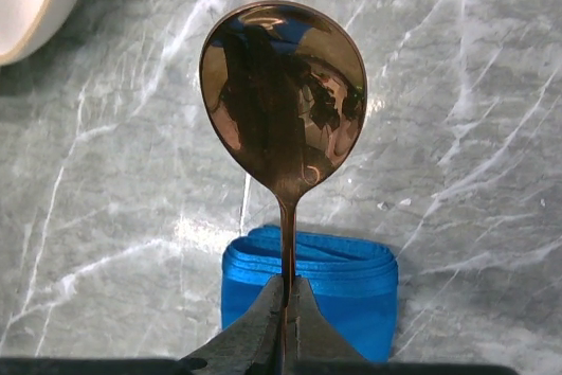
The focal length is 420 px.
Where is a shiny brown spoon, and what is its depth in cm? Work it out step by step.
Pixel: (282, 72)
Edge pixels: (242, 165), (365, 116)
Apparent size = sqrt((365 - 242)^2 + (165 - 116)^2) = 132 px
True size: about 3.6 cm
Distance = focal length * true size / apparent size = 420 * 3.6 / 132 = 11.5 cm
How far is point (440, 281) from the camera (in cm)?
19.3
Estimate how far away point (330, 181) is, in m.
0.199
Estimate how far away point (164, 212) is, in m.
0.232
